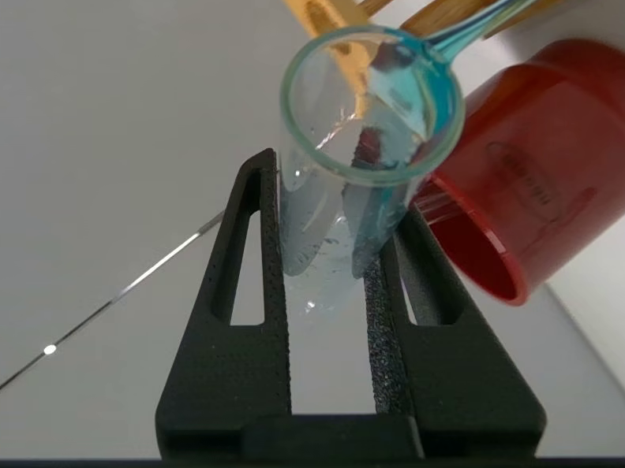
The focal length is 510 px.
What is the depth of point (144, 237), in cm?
39.5
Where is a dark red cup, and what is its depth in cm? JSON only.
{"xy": [574, 126], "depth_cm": 18.9}
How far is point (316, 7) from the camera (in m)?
0.191
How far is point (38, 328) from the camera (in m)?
0.391
